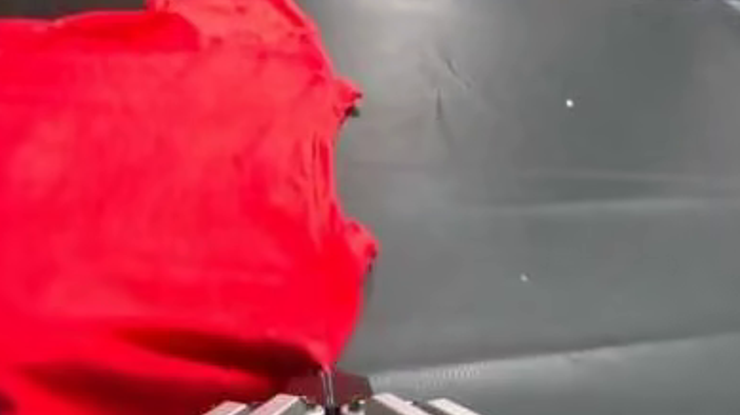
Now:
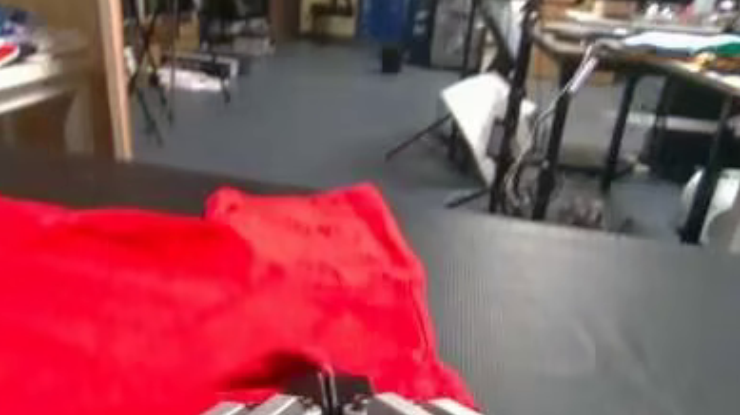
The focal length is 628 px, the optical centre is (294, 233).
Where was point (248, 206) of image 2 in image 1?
[176, 0]
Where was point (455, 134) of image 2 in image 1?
out of view
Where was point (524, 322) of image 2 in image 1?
[378, 51]
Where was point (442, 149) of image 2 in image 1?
out of view
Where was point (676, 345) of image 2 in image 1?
[468, 52]
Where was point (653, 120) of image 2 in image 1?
out of view
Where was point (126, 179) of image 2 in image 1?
out of view
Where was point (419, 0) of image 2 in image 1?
out of view
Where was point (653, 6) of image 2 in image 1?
out of view
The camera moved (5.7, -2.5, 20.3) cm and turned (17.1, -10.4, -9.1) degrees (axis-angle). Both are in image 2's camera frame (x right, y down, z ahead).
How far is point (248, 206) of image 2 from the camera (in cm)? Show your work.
Match in image 1: (176, 0)
Lens distortion: small
Without the rotation = (176, 0) rotated by (-17.1, 10.4, 9.1) degrees = (316, 193)
Shift in x = 316 - 248 = 68 px
Pixels from centre = 316 - 294 = 22 px
Depth = (focal length * move right - pixels from centre * move ahead) / shift = (628 * 5.7 - 22 * 20.3) / 68 = (3579.6 - 446.6) / 68 = 3133 / 68 = 46.1 cm
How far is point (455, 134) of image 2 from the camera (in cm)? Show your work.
Match in image 1: out of view, so can't triangulate
Depth ~ 337.7 cm
